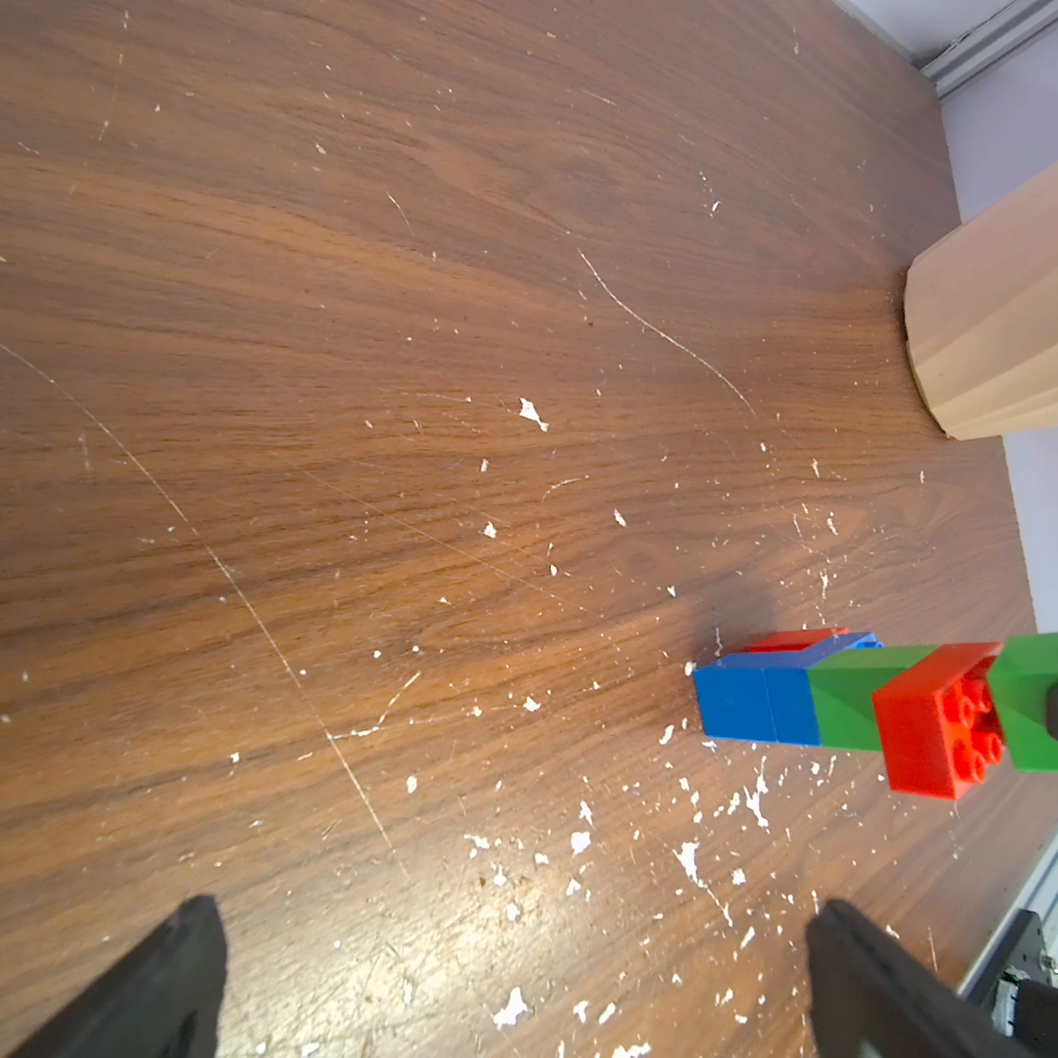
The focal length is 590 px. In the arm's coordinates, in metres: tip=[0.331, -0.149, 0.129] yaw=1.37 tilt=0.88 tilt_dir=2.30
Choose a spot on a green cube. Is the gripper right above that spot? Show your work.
Green cube: pixel (853, 674)
Spot straight below the gripper: (300, 798)
Gap right in the picture ~ 0.187 m
Gap up in the picture ~ 0.035 m
Picture right, in the arm's axes = (cos(yaw), sin(yaw)) = (cos(1.37), sin(1.37)) = (0.199, 0.980)
Picture up, in the arm's axes = (-sin(yaw), cos(yaw)) = (-0.980, 0.199)
Move = gap right * picture right + gap up * picture up = 0.187 * (0.199, 0.980) + 0.035 * (-0.980, 0.199) = (0.003, 0.190) m
Goal = tip + move = (0.331, -0.149) + (0.003, 0.190) = (0.334, 0.041) m
Distance to move = sqrt(0.003**2 + 0.190**2) = 0.190 m
Lined up (within 0.02 m)? 0.190 >= 0.02, so no
